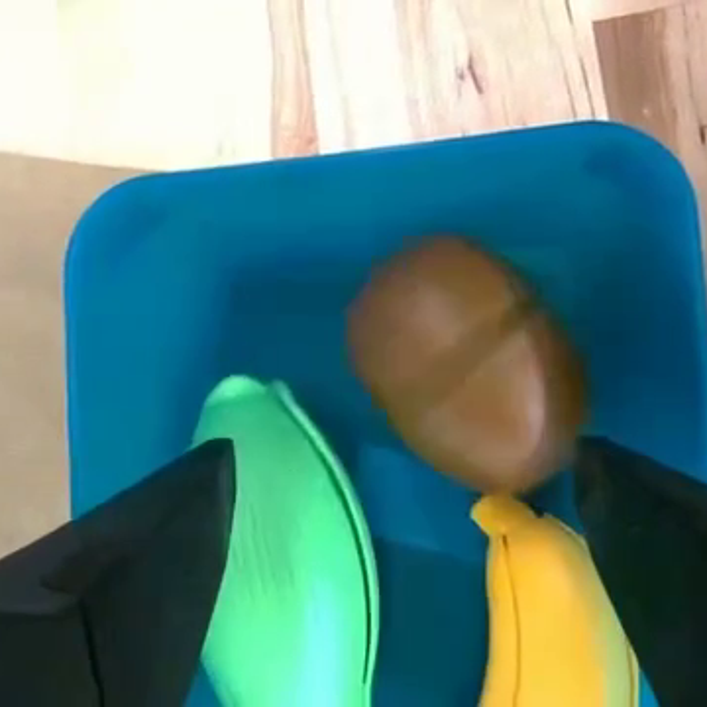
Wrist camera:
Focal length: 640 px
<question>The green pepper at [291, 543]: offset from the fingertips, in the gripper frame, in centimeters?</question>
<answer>left by 2.5, down by 3.6, forward by 2.6</answer>
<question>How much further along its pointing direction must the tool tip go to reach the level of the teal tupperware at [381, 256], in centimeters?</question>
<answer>7.3</answer>
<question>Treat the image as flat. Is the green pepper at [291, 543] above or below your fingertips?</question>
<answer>Below.</answer>
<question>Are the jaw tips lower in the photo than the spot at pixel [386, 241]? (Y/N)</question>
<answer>Y.</answer>
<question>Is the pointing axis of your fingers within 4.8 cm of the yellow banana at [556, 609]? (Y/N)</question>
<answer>N.</answer>
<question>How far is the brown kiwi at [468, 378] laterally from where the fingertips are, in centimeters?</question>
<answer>right by 1.5</answer>
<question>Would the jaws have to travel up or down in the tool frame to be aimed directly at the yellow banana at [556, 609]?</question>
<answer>down</answer>
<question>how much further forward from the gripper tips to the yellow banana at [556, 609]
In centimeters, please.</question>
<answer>2.3</answer>
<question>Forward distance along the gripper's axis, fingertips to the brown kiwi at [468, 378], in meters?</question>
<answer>0.039</answer>
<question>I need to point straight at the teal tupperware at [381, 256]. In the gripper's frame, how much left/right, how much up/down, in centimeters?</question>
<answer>left by 0.3, up by 2.1</answer>
